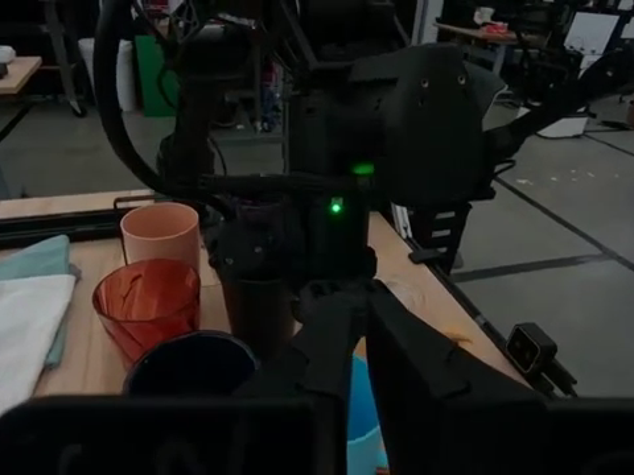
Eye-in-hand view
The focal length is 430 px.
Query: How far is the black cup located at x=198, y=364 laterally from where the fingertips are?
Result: Taken left-right from the claw, the black cup located at x=198, y=364 is located 12.1 cm to the left.
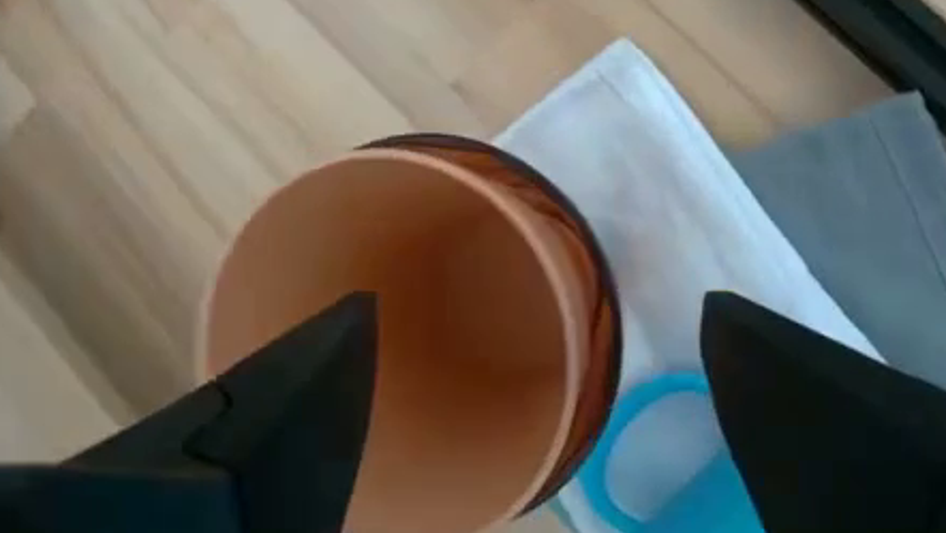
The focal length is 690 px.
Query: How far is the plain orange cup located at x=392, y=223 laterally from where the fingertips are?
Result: Taken left-right from the claw, the plain orange cup located at x=392, y=223 is located 3.5 cm to the left.
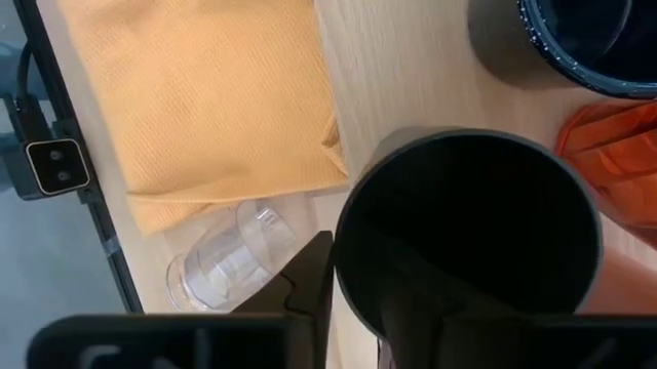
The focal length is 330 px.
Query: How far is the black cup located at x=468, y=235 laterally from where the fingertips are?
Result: Taken left-right from the claw, the black cup located at x=468, y=235 is located 5.6 cm to the right.
